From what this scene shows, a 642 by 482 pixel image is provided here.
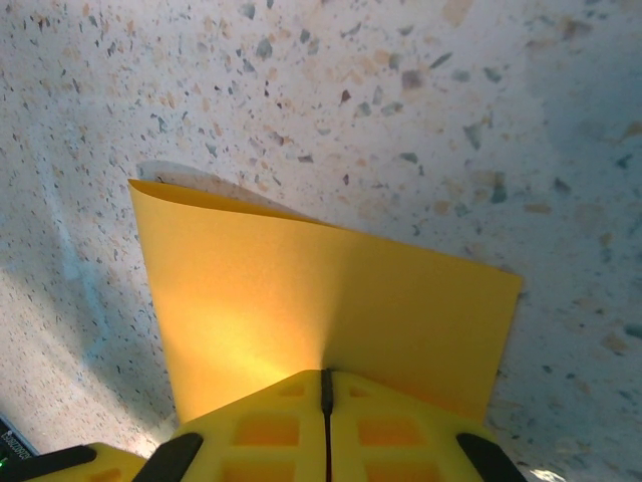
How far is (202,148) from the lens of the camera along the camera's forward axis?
0.090 meters

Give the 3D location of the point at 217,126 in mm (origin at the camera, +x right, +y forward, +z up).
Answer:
(-23, 85, 26)

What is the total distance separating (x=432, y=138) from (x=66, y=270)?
158 mm

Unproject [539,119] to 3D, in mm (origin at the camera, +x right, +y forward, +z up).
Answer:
(29, 52, 17)

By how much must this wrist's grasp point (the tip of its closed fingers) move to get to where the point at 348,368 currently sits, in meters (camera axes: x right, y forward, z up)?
(0.004, -0.005, 0.007)

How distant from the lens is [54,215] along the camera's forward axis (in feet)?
0.478

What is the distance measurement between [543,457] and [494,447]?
0.020 m

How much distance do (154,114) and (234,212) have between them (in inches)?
1.26

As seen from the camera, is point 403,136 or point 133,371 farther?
point 133,371

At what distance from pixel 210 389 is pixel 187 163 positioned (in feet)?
0.231

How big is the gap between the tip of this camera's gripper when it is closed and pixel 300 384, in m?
0.014

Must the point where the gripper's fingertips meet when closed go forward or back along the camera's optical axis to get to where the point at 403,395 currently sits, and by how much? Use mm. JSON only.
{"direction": "back", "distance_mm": 17}

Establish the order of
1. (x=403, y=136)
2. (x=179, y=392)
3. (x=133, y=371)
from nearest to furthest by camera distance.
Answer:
(x=403, y=136) → (x=179, y=392) → (x=133, y=371)

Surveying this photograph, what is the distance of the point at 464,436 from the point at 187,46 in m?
0.090

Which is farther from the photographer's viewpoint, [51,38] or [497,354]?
[51,38]

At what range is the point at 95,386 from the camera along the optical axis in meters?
0.187

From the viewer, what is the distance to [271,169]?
0.081m

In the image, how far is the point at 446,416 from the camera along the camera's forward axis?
68 mm

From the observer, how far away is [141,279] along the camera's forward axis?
12.6 cm

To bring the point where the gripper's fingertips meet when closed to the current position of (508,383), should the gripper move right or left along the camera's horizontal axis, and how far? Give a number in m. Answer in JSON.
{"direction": "right", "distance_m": 0.031}

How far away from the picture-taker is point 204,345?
11.4cm

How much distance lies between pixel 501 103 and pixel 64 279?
6.83 inches

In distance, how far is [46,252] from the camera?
0.162 metres

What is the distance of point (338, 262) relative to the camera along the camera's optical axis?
7.9 cm

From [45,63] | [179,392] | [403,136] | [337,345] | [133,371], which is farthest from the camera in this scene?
[133,371]

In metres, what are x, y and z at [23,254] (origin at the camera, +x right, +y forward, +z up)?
(-0.137, 0.178, -0.004)
